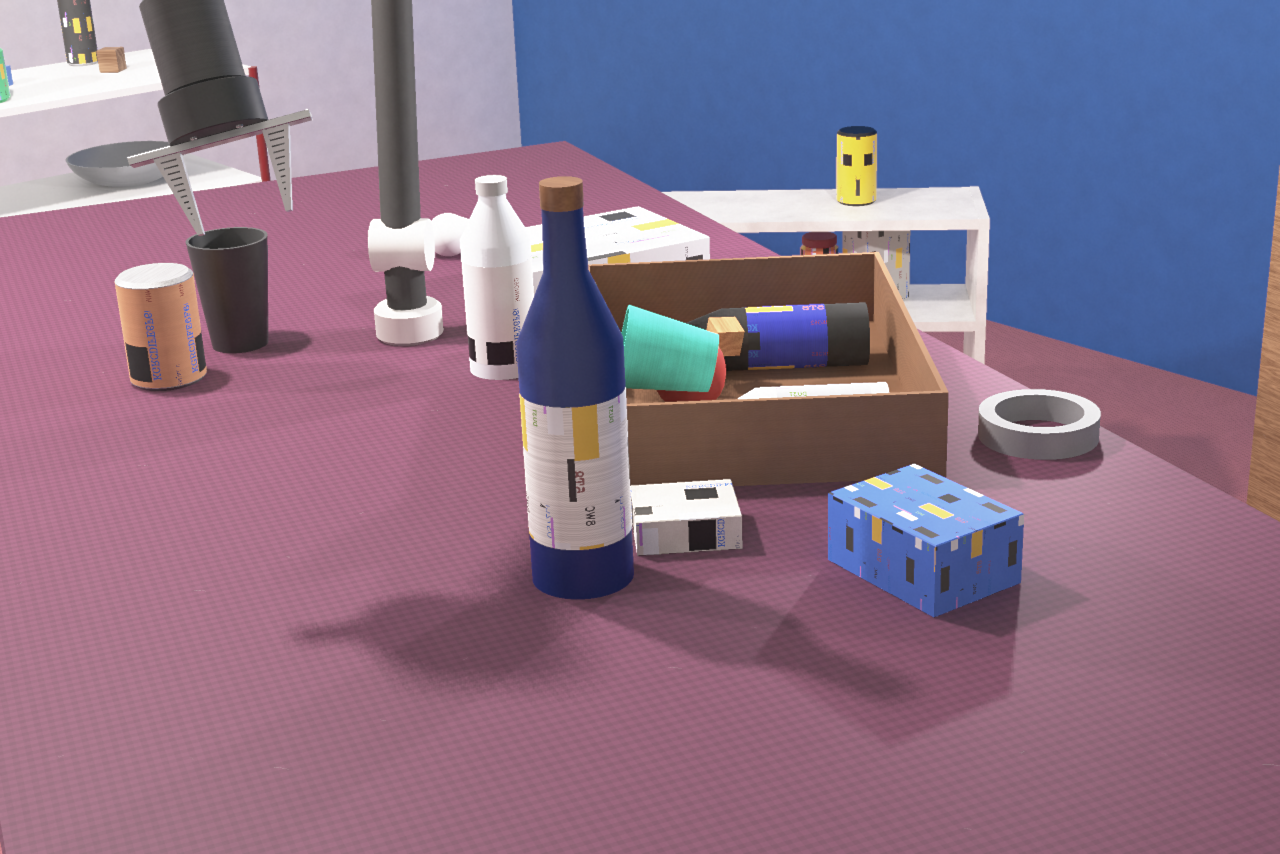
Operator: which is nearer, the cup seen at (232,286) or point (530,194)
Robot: The cup seen at (232,286).
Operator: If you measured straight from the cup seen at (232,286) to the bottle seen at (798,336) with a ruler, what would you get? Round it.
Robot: Roughly 0.6m.
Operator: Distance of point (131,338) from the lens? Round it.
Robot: Roughly 1.7m.
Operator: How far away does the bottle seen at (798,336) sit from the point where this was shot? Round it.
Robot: Roughly 1.7m.
